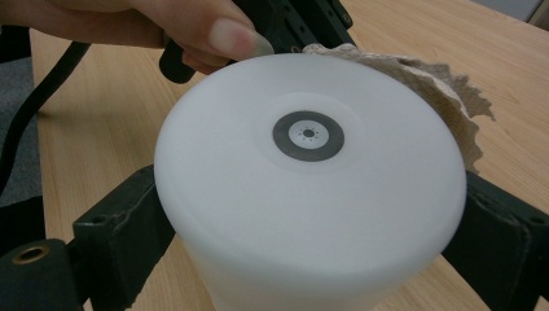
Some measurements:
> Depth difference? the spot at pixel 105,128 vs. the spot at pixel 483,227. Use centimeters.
17.9 centimetres
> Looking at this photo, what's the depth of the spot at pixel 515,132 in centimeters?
25.0 centimetres
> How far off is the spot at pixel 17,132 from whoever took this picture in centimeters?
24.2 centimetres
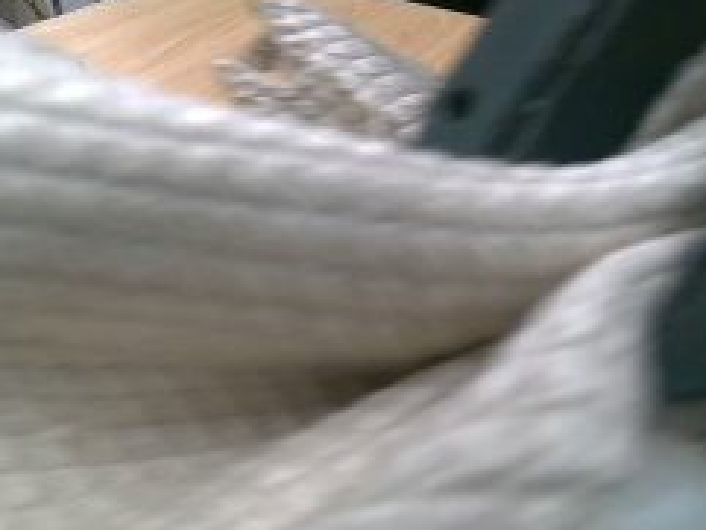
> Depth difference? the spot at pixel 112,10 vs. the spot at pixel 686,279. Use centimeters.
47.2 centimetres
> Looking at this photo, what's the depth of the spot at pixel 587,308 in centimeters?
3.7 centimetres
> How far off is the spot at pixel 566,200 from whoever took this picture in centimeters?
3.6 centimetres
